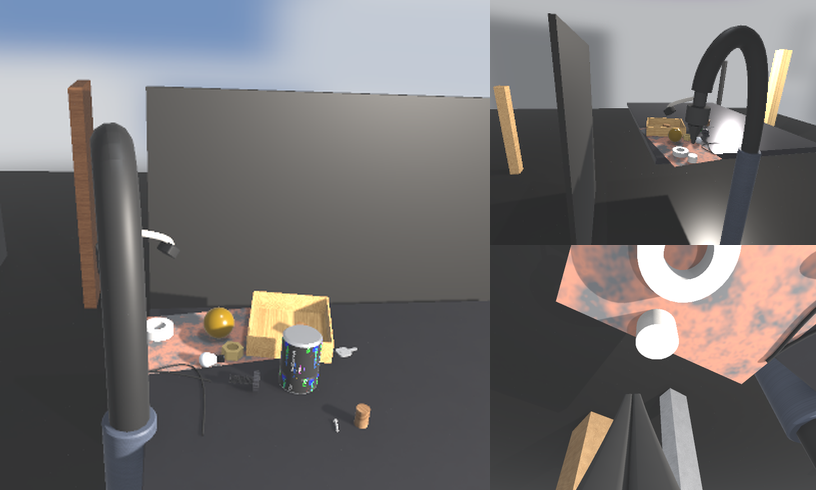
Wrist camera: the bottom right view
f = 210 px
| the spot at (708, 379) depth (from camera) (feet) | 5 |
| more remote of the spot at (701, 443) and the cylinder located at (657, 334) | spot at (701, 443) |
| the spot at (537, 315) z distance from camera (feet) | 4 |
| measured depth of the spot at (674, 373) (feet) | 5 |
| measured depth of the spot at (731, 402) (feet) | 6 |
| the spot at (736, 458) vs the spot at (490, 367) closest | spot at (490, 367) |
